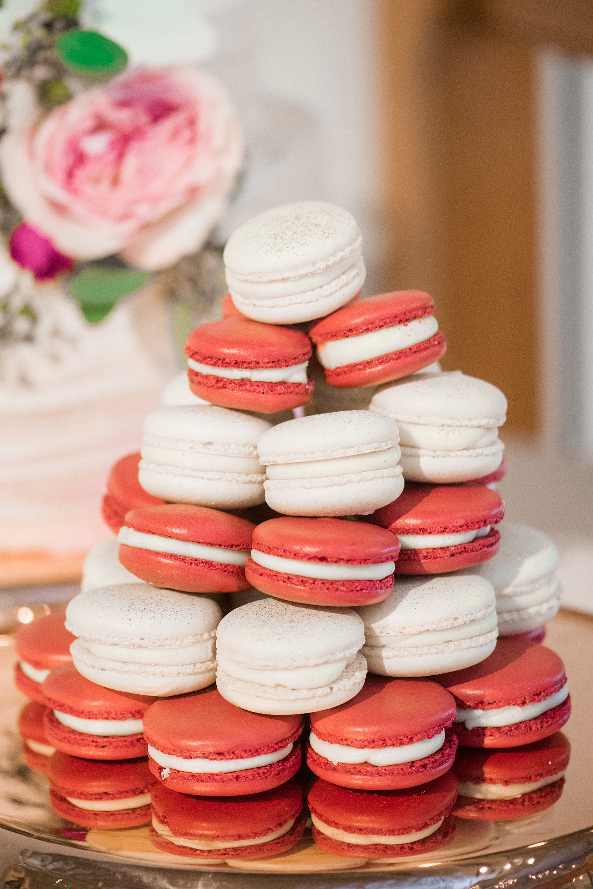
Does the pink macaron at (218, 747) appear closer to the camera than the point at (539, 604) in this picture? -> Yes
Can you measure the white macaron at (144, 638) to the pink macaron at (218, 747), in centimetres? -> About 4.2 cm
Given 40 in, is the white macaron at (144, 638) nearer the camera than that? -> Yes
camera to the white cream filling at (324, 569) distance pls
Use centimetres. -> About 40.9 cm
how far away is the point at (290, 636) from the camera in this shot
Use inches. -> About 16.1 in
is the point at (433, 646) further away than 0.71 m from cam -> No
